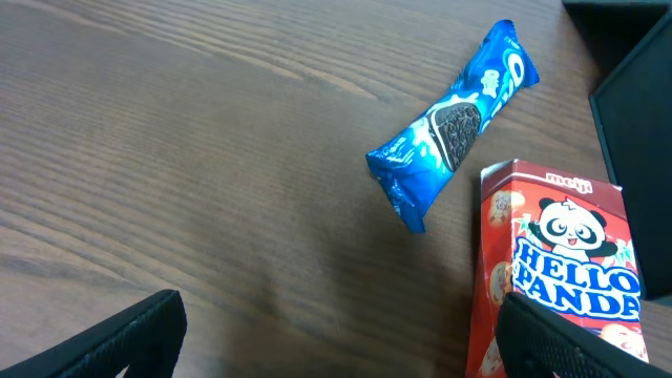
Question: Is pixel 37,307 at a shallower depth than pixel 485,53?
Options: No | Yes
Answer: Yes

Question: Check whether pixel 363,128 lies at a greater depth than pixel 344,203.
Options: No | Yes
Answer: Yes

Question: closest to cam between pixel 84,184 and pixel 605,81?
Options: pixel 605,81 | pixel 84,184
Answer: pixel 84,184

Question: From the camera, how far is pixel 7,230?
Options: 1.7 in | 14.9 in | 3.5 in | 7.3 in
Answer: 7.3 in

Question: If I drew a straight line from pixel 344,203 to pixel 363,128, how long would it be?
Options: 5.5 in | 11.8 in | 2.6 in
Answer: 2.6 in

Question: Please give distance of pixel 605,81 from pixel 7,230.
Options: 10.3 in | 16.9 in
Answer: 16.9 in

